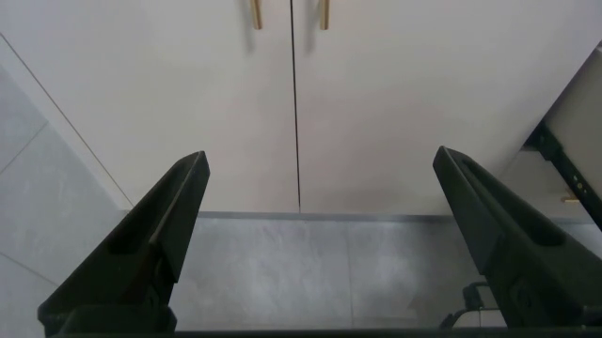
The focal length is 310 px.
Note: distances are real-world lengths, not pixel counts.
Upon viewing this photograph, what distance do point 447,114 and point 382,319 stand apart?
440 mm

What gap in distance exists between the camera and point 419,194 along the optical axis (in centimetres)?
64.4

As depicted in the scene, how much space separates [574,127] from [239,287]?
2.211ft

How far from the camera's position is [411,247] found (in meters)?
0.756

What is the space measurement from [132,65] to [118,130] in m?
0.137

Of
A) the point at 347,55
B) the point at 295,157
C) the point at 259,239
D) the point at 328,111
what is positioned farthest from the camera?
the point at 259,239

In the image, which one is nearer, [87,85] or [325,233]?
[87,85]

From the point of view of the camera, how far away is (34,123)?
49.3cm

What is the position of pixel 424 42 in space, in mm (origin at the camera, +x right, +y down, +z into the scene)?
(162, -165, 395)

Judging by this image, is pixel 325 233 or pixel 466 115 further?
pixel 325 233

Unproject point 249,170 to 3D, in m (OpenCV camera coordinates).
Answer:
(-0.092, -0.001, 0.585)

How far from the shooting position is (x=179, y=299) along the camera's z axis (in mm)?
666

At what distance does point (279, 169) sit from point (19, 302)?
46.3cm

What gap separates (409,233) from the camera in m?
0.781

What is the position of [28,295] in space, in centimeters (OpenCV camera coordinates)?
(-43.4, 20.1, 49.7)

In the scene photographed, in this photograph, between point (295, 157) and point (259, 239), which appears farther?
point (259, 239)

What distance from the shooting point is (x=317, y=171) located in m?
0.589

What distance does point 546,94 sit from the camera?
45.7 centimetres

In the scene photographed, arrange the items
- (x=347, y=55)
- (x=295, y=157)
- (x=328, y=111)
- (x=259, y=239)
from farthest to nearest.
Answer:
1. (x=259, y=239)
2. (x=295, y=157)
3. (x=328, y=111)
4. (x=347, y=55)

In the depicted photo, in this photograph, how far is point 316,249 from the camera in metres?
0.749

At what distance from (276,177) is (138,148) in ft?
0.815

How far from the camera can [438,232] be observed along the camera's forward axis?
783 mm

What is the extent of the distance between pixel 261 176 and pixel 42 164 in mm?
363
